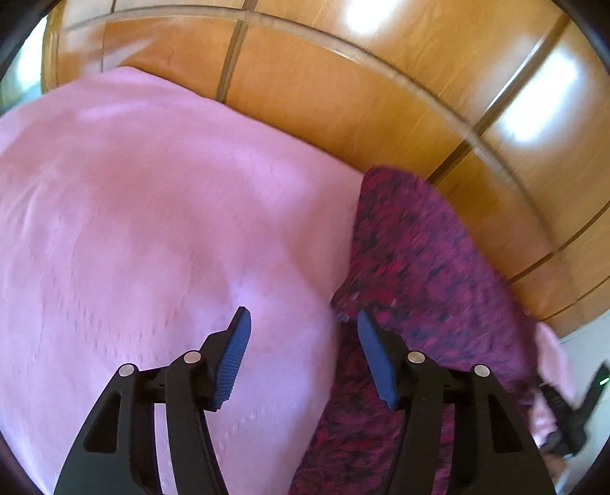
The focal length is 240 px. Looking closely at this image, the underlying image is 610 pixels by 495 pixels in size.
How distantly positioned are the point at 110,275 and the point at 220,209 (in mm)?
96

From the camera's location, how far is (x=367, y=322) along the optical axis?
0.100 m

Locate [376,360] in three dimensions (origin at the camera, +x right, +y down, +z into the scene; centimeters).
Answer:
(2.9, 4.1, 8.3)

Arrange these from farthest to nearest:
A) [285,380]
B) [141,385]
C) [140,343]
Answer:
[285,380], [140,343], [141,385]

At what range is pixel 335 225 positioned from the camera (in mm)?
214

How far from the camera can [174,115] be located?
0.212 metres

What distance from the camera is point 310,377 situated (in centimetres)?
13.2

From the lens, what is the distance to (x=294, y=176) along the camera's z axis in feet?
0.756

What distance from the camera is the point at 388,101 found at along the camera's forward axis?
0.246 metres

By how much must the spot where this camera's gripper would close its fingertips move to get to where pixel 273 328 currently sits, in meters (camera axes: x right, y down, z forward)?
(-0.018, 0.010, 0.010)

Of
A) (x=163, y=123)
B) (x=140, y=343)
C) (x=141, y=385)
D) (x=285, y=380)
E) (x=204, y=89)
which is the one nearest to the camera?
(x=141, y=385)

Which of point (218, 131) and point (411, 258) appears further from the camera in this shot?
point (218, 131)

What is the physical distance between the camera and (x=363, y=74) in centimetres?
22.7

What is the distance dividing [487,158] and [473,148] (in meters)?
0.029

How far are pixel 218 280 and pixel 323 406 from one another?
104 mm

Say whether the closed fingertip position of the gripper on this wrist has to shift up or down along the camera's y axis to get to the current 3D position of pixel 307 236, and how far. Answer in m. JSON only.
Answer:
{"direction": "up", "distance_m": 0.050}

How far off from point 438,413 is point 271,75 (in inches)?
14.65

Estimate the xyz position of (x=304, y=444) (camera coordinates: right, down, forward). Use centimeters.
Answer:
(0.1, 11.2, 10.6)

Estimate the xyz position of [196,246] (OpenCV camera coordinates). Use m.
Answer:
(-0.072, -0.006, 0.147)

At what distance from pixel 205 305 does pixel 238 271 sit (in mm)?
33

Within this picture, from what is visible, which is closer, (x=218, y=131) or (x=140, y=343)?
(x=140, y=343)

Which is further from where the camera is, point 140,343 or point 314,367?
point 314,367

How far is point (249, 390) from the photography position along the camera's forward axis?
0.374ft

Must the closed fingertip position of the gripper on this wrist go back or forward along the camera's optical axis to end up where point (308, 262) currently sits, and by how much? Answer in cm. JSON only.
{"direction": "forward", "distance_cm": 4.8}

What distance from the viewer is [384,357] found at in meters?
0.077

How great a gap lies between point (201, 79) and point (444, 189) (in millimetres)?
424

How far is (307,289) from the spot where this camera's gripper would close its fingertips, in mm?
36
